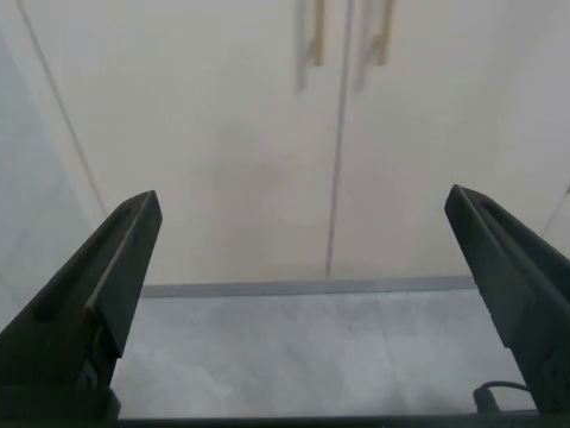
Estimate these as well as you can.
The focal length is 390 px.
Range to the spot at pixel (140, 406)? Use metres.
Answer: Roughly 0.684 metres.
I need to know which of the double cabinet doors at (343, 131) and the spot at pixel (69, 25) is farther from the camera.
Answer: The double cabinet doors at (343, 131).
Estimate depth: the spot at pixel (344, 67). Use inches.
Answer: Roughly 19.3 inches.
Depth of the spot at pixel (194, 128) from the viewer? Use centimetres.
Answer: Roughly 53.0 centimetres.
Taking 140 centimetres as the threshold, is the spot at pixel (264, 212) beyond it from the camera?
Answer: No.
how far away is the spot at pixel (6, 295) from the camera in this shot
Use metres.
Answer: Roughly 0.462 metres.
